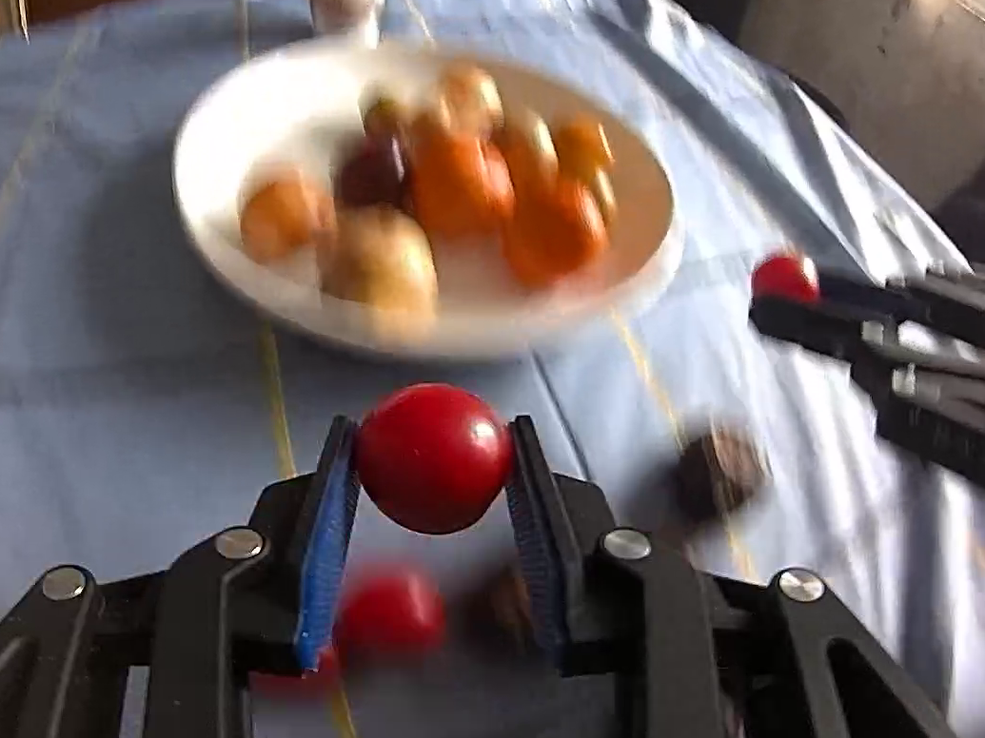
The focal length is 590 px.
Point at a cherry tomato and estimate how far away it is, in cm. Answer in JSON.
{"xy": [430, 452], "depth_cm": 10.1}
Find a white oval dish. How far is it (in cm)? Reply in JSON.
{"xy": [287, 104], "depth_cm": 32.8}
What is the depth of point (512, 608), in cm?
15.4
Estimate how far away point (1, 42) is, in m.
0.426
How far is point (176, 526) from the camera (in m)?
0.178
